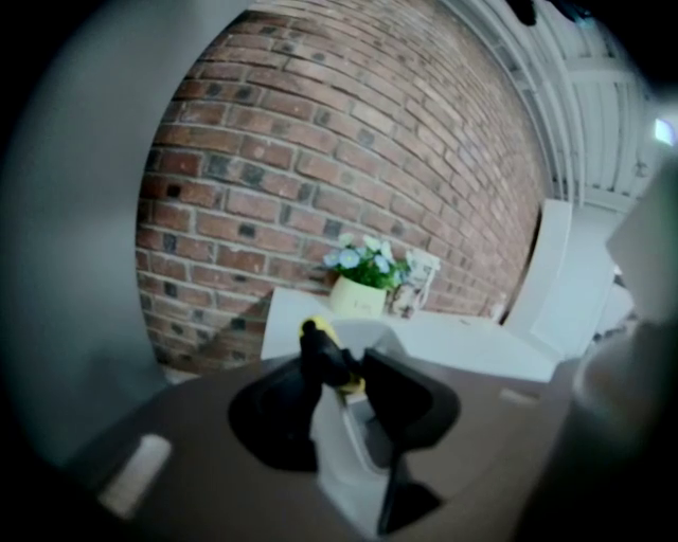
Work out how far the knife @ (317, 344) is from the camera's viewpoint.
It's roughly 6.7 cm from the lens.
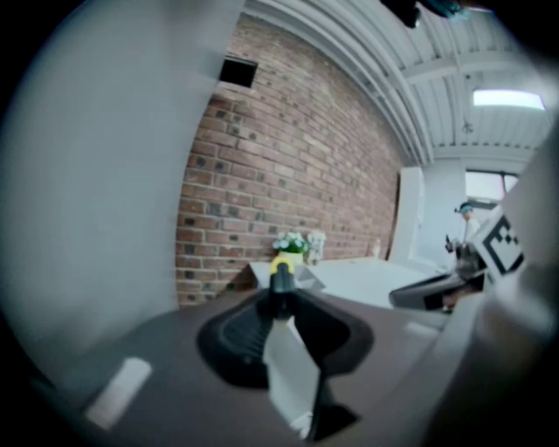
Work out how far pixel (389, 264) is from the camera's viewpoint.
It's roughly 89.8 cm from the lens.
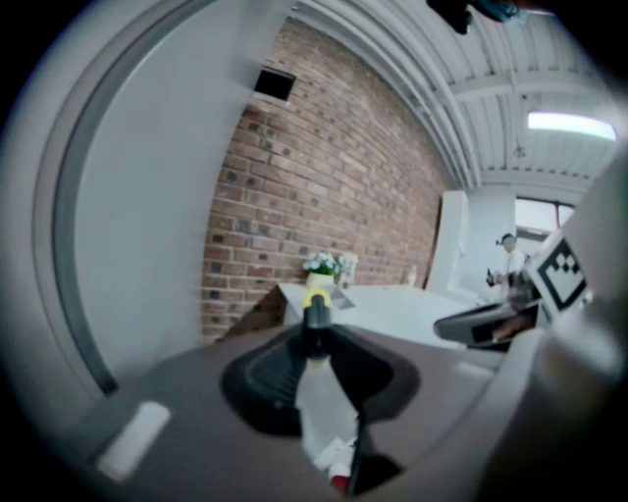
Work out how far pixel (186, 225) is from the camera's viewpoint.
It's roughly 22.0 cm from the lens.
